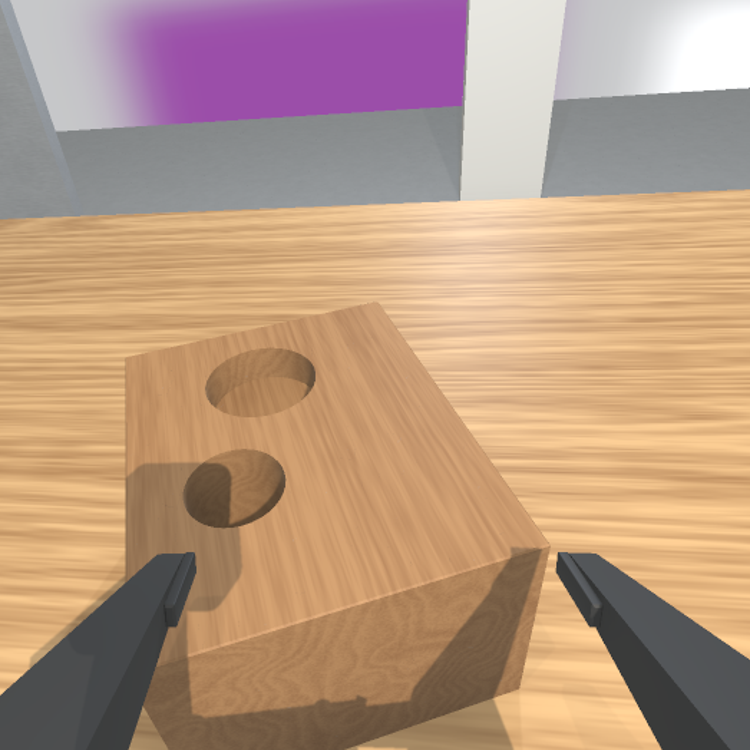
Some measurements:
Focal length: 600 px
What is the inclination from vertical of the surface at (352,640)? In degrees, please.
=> Roughly 0°.
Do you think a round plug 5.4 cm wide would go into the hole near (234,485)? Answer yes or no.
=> No.
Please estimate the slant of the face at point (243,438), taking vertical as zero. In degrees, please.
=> Roughly 90°.
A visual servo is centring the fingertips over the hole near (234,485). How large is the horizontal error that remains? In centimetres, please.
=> Roughly 5.9 cm.
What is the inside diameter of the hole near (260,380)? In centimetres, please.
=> Roughly 4.2 cm.
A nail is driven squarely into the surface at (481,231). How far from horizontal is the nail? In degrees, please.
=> Roughly 90°.
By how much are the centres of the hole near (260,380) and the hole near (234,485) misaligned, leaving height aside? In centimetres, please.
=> Roughly 5.2 cm.
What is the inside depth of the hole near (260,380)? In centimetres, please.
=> Roughly 1.5 cm.
